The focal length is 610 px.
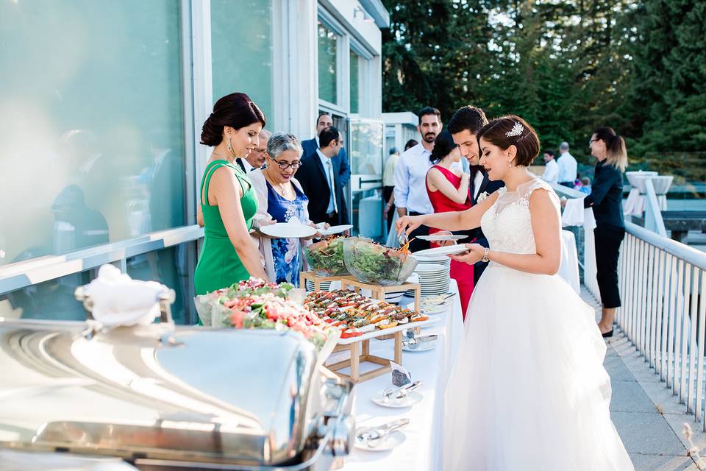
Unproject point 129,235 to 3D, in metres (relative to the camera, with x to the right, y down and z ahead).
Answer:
(-1.31, 0.00, 3.58)

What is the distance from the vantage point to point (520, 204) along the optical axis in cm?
270

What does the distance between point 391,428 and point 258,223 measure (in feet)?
6.20

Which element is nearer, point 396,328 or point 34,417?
point 34,417

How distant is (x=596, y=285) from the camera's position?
7.32 metres

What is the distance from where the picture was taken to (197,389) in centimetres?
106

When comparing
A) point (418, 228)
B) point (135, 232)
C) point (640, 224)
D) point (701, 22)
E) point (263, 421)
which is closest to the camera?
point (263, 421)

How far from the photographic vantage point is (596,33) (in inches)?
1190

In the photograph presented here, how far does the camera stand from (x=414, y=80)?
995 inches

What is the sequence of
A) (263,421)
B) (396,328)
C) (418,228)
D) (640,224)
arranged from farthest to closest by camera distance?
(640,224)
(418,228)
(396,328)
(263,421)

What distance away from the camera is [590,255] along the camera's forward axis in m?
7.64

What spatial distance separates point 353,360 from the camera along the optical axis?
204cm

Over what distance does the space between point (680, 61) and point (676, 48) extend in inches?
24.0

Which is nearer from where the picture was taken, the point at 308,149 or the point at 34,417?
the point at 34,417

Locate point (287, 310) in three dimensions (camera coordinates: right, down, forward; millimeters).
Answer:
(-173, 201, 1623)

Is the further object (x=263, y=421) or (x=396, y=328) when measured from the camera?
(x=396, y=328)

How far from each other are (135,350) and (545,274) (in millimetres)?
2027

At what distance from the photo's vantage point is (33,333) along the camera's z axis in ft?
3.90

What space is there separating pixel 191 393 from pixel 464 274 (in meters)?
3.49

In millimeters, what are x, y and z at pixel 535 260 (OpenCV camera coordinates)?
(785, 106, 2615)

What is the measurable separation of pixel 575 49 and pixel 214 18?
28.0 meters

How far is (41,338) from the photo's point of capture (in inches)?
46.2

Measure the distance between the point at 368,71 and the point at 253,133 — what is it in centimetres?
1026
